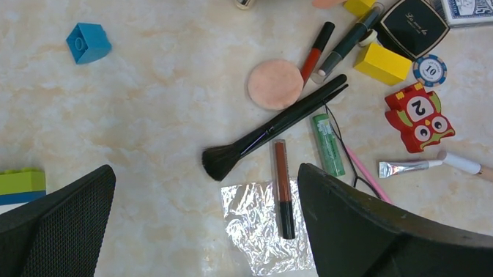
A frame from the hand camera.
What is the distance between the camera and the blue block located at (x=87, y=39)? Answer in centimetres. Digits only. 32.5
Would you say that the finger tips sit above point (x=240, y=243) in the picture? yes
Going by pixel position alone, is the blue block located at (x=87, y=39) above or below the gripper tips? above
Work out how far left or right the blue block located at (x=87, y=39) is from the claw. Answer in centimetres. 12.3 left
